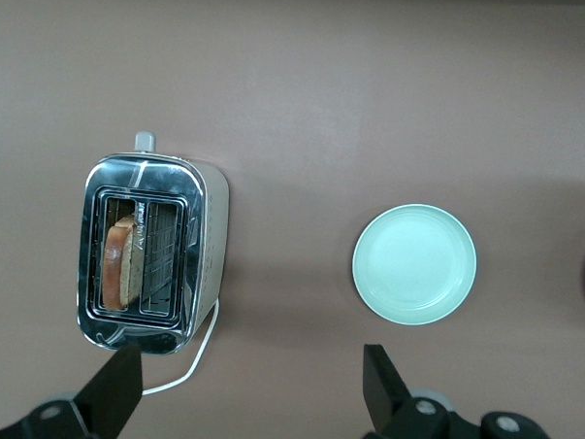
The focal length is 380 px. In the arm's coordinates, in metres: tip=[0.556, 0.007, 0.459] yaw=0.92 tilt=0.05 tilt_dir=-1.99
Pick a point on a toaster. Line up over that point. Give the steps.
Toaster: pixel (176, 196)
Going straight down, the gripper lands at: (286, 218)
Error right in the picture ≈ -0.127 m
Error up in the picture ≈ 0.051 m
Picture right, in the arm's axes = (cos(yaw), sin(yaw)) = (cos(0.92), sin(0.92)) = (0.606, 0.796)
Picture up, in the arm's axes = (-sin(yaw), cos(yaw)) = (-0.796, 0.606)
Move = error right × picture right + error up × picture up = -0.127 × (0.606, 0.796) + 0.051 × (-0.796, 0.606) = (-0.118, -0.070) m
Goal = tip + move = (0.556, 0.007) + (-0.118, -0.070) = (0.438, -0.063) m
Distance to move = √((-0.118)² + (-0.070)²) = 0.137 m
Lined up already (within 0.02 m)? 0.137 ≥ 0.02, so no
